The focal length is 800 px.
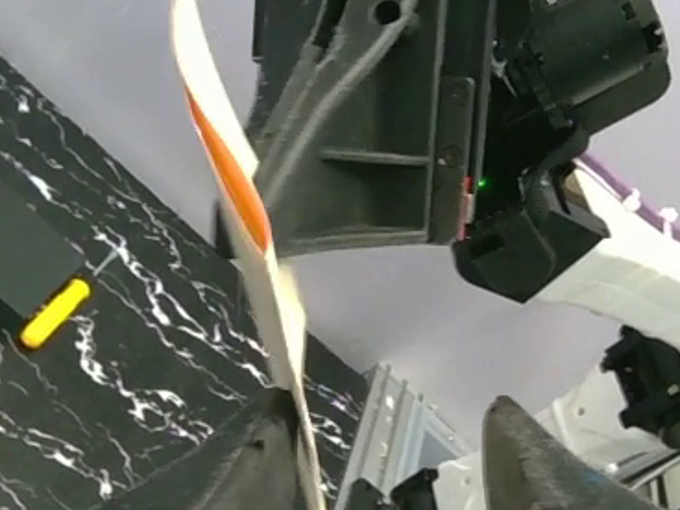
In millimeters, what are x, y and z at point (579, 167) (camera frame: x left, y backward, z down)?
(-122, -401, -44)

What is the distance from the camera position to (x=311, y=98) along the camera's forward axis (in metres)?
0.195

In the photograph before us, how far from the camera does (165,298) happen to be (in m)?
0.798

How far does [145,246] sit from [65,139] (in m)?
0.136

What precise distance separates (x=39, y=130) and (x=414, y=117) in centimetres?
66.8

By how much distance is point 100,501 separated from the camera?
0.612m

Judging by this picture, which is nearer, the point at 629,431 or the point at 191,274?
the point at 629,431

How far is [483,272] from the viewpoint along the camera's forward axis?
14.26 inches

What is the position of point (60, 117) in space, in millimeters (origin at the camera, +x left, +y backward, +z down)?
(285, -850, -140)

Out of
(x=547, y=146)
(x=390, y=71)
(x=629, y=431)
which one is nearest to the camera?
(x=390, y=71)

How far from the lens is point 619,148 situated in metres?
0.765

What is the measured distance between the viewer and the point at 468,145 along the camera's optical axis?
0.787 ft

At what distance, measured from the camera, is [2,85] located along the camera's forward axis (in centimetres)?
81.9

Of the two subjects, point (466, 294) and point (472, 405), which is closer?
point (466, 294)

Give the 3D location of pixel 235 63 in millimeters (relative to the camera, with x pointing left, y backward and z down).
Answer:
(105, -842, -195)

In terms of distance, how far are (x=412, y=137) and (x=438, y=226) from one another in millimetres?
28

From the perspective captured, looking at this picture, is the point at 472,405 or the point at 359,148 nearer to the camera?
the point at 359,148

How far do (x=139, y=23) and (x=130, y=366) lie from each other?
35.9cm

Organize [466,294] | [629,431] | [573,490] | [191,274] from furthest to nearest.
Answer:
[466,294], [191,274], [629,431], [573,490]

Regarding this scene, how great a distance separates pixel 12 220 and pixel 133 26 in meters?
0.267

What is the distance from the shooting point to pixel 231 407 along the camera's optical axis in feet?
2.526

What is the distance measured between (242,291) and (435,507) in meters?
0.340

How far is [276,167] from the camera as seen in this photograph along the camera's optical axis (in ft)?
0.592
